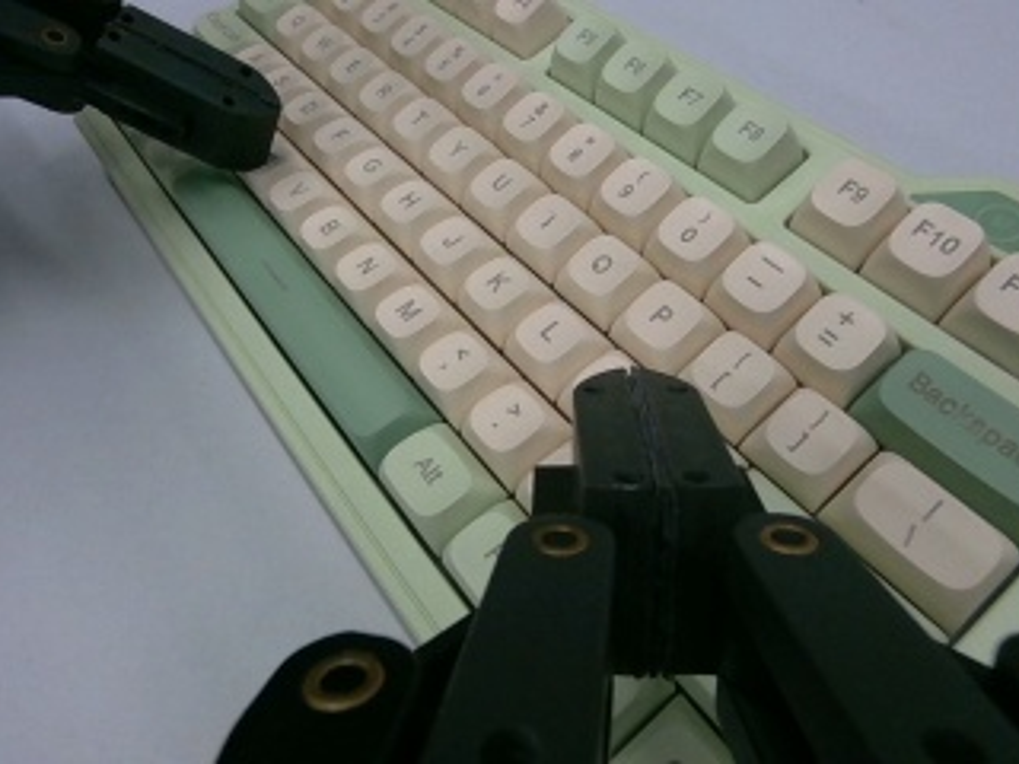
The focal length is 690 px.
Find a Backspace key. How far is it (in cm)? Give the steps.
Location: (991, 440)
Opposite edges: (945, 482), (1005, 403)
Size in the image = √((1005 − 945)² + (482 − 403)²) = 99 px
Physical size ≈ 1.7 cm
Distance from the camera = focal length × physical size / size in the image = 690 × 1.7 / 99 = 11.8 cm
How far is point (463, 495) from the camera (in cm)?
13.2
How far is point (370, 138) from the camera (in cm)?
19.4
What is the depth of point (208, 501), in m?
0.169
